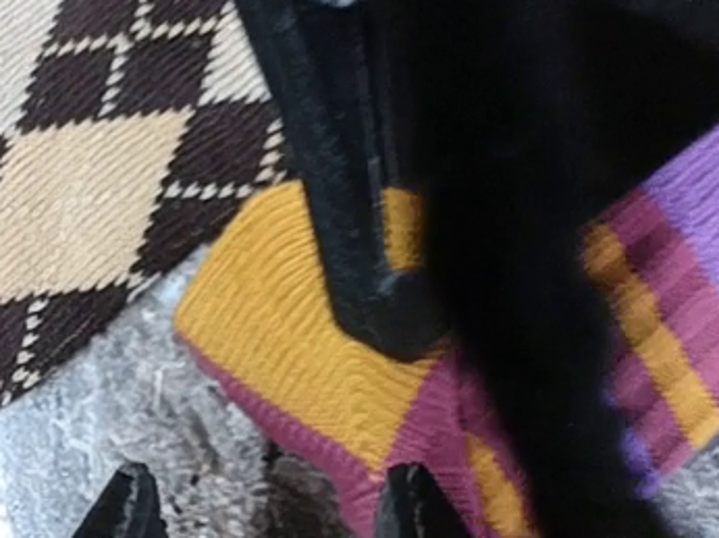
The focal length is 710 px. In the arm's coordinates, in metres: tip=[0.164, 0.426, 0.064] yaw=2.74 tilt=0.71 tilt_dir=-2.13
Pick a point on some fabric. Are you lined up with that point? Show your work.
Fabric: at (61, 127)
Where the gripper would land, going straight down: (236, 438)
Error right in the image ≈ -0.034 m
Error up in the image ≈ 0.059 m
Image right, in the arm's axes = (cos(yaw), sin(yaw)) = (cos(2.74), sin(2.74)) = (-0.920, 0.391)
Image up, in the arm's axes = (-sin(yaw), cos(yaw)) = (-0.391, -0.920)
Move = error right · image right + error up · image up = -0.034 · (-0.920, 0.391) + 0.059 · (-0.391, -0.920) = (0.008, -0.068) m
New position = tip + move = (0.164, 0.426) + (0.008, -0.068) = (0.172, 0.358) m
Length of the move = √(0.008² + (-0.068)²) = 0.068 m
Lined up (within 0.02 m)? 0.068 ≥ 0.02, so no
